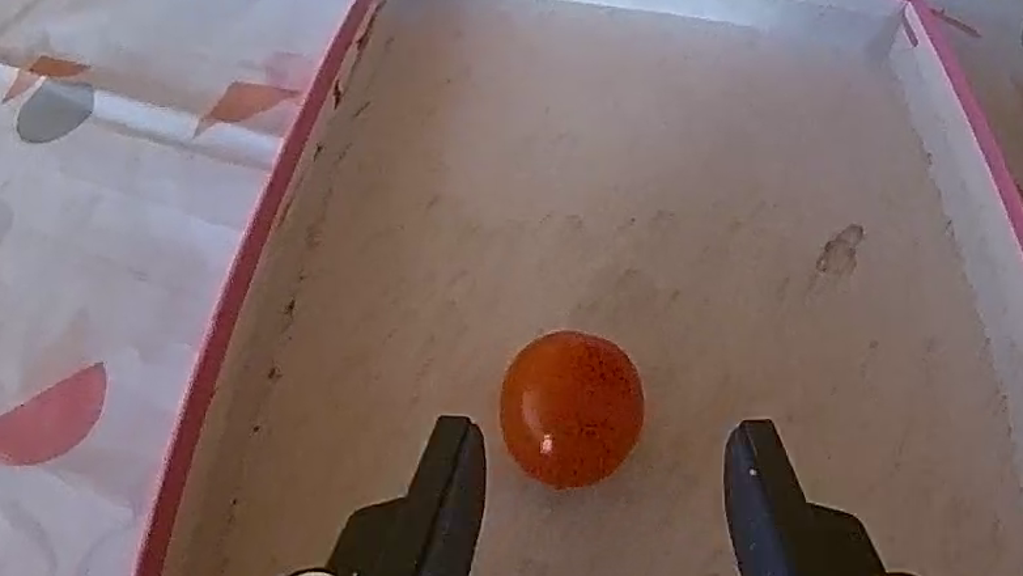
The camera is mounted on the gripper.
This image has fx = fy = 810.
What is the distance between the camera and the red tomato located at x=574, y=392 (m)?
0.151

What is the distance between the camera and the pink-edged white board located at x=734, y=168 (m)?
0.233

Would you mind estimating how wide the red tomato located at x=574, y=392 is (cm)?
2.8

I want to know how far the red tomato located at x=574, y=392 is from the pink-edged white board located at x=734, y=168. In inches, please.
4.1

